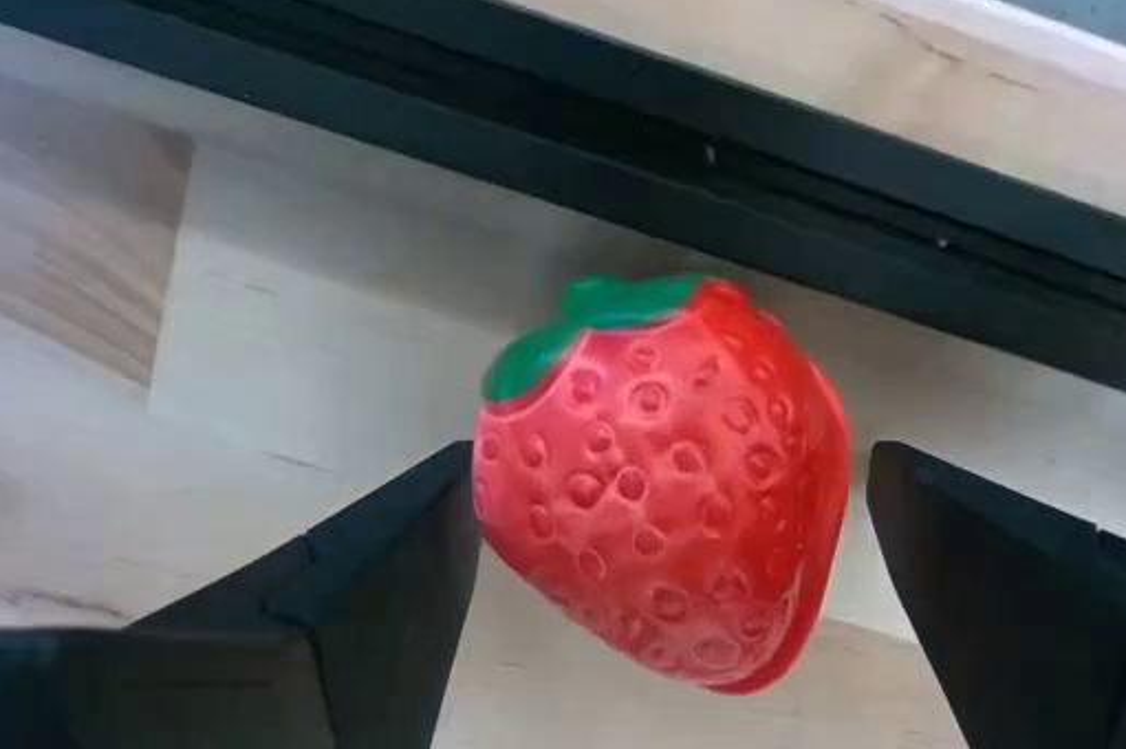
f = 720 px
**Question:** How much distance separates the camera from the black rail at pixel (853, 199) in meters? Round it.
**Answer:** 0.09 m

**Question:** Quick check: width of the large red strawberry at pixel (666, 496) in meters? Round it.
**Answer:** 0.04 m

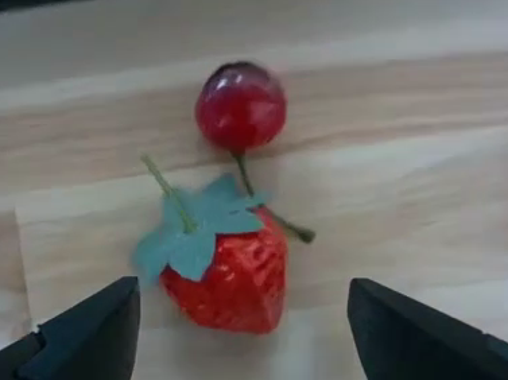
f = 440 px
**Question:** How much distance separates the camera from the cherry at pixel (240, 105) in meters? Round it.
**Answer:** 0.11 m

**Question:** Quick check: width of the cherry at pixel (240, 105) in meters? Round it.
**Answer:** 0.02 m

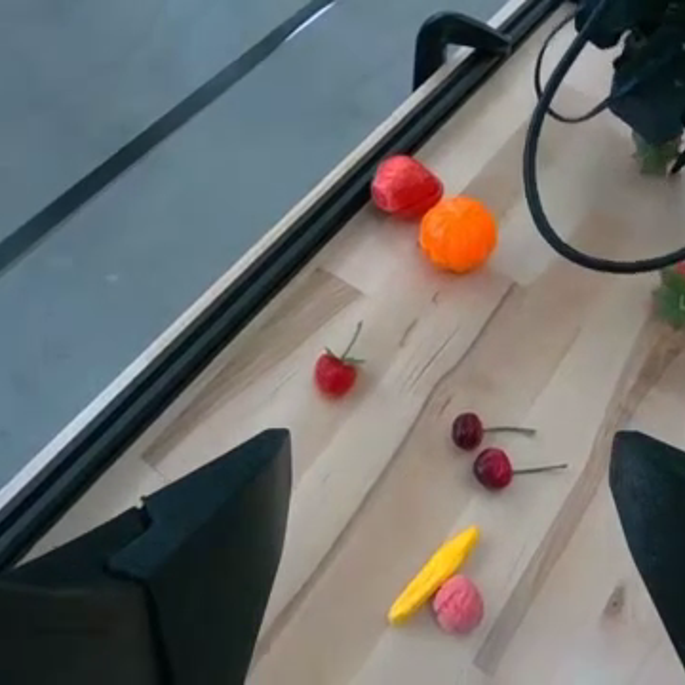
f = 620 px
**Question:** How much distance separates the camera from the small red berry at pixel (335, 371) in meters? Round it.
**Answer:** 0.38 m

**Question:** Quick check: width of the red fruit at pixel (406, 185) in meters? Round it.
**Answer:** 0.05 m

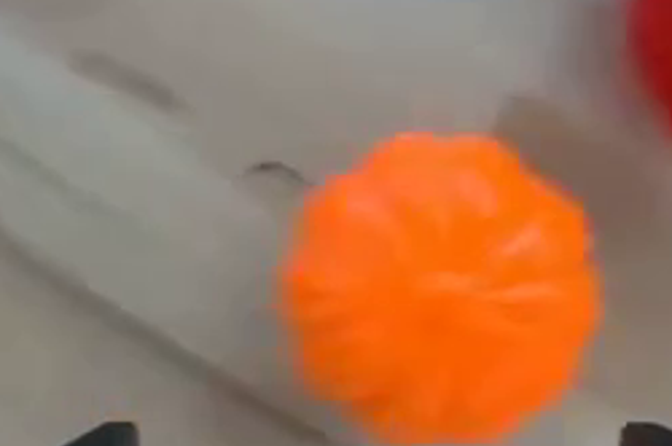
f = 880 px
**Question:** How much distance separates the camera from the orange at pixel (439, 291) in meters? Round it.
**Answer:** 0.14 m

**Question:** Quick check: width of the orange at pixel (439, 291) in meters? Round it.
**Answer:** 0.05 m

